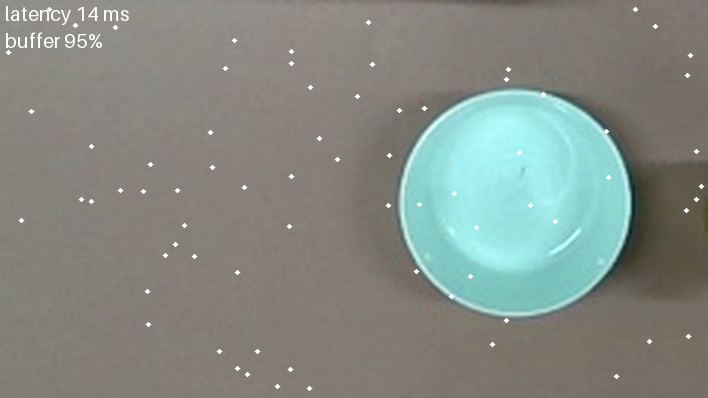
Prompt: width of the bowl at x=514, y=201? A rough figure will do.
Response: Just about 12 cm.

